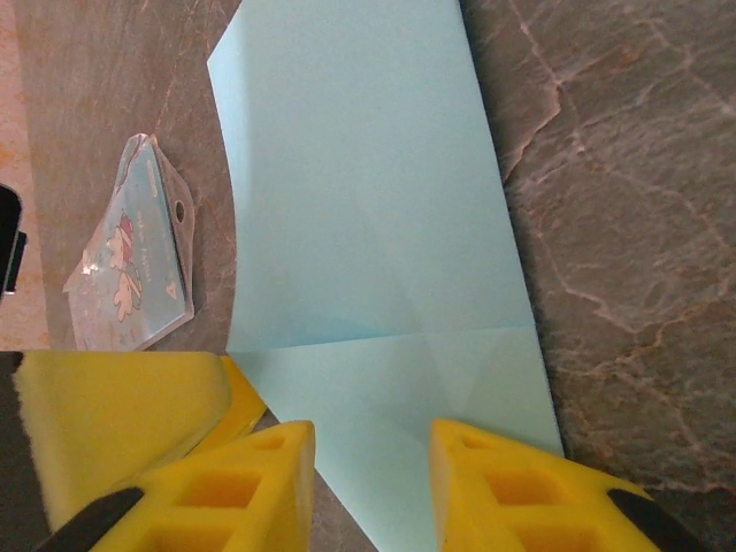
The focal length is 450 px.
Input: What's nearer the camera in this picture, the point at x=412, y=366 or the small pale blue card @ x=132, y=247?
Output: The point at x=412, y=366.
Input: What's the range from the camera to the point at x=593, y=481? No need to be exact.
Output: 0.07 meters.
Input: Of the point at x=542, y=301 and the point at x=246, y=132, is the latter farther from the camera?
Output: Yes.
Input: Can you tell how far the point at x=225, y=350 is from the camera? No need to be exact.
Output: 0.17 meters.
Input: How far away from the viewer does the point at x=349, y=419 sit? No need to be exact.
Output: 0.12 meters.
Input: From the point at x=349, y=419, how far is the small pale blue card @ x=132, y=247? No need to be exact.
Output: 0.16 meters.
